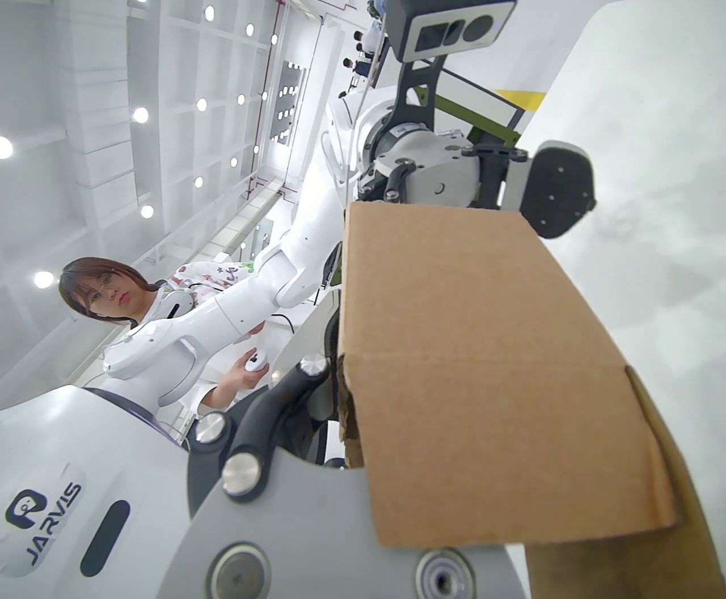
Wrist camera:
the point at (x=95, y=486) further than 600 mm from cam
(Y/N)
N.
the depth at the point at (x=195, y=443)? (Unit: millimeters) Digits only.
66
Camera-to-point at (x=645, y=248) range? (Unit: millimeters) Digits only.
213
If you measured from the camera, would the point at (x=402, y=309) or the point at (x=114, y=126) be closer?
point at (x=402, y=309)
